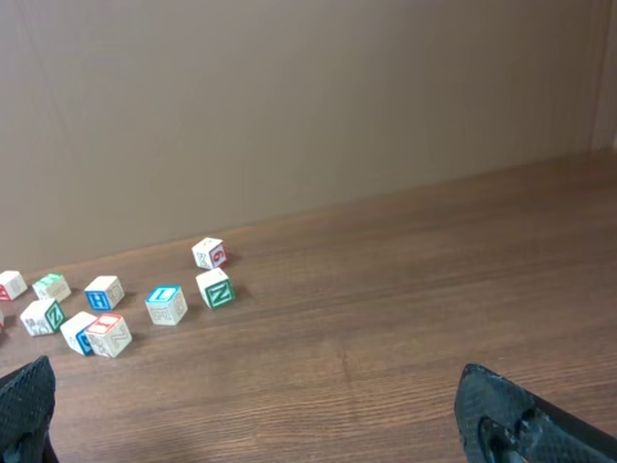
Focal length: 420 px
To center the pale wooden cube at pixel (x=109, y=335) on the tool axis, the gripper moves 146 millimetres to the left and 194 millimetres down.
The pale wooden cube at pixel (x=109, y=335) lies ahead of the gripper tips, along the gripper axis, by 259 millimetres.
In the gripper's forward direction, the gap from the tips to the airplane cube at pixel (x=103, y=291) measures 341 millimetres.
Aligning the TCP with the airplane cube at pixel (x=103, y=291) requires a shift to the left.
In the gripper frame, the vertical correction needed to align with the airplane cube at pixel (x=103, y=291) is 196 millimetres down.
